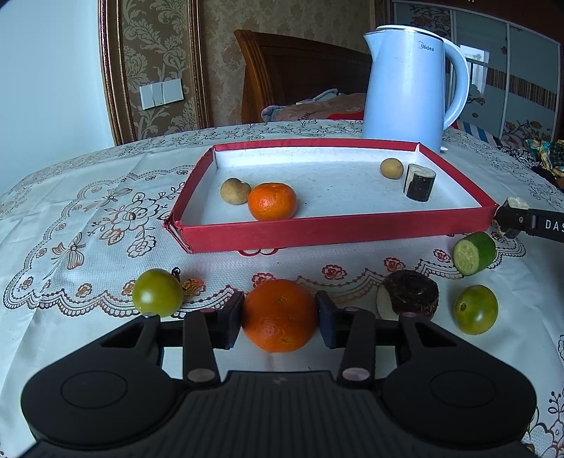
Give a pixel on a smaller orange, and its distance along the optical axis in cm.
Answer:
[272,201], 23.2 cm

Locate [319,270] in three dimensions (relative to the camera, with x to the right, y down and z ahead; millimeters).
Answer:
(32, 28, 201)

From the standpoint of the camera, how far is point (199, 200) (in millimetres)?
275

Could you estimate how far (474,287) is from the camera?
0.142 meters

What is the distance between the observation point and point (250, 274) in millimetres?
201

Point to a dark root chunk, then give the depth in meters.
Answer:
(411, 292), 0.149 meters

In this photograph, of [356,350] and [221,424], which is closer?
[221,424]

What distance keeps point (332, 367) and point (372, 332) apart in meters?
0.070

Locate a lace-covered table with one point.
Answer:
(88, 226)

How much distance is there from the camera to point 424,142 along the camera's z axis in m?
0.373

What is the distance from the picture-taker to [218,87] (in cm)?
106.0

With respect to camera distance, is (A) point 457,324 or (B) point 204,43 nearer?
(A) point 457,324

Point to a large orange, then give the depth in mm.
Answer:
[280, 315], 125 mm

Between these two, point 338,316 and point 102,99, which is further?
point 102,99

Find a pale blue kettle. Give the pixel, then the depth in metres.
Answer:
(405, 88), 0.335 metres

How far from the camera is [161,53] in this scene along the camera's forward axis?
0.738 metres

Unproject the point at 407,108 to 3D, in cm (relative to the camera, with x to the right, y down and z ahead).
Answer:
(20.7, -20.1, 35.1)

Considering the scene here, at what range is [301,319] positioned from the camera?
0.126 metres

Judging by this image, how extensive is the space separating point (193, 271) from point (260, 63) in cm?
119.1

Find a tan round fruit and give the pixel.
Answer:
(233, 190)

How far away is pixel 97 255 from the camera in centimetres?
21.9

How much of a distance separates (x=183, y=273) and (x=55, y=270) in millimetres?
151

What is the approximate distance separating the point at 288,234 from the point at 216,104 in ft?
3.614
